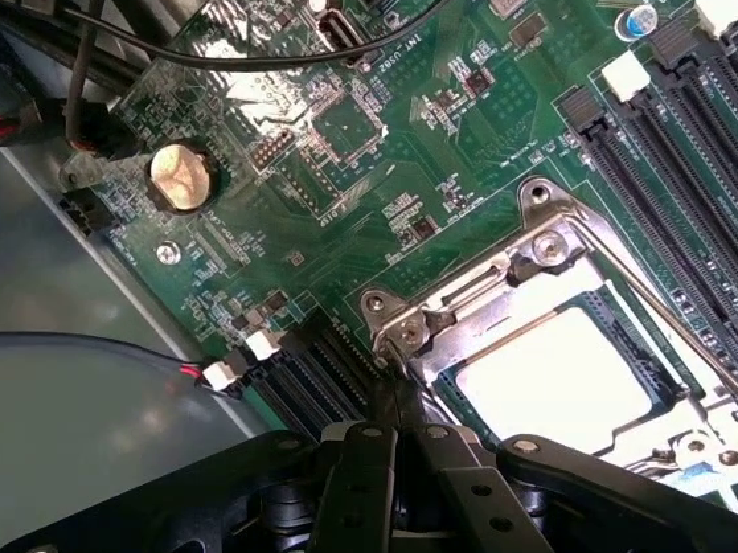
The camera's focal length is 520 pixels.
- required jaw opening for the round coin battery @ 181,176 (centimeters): 2.1
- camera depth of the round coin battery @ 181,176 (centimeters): 15.6
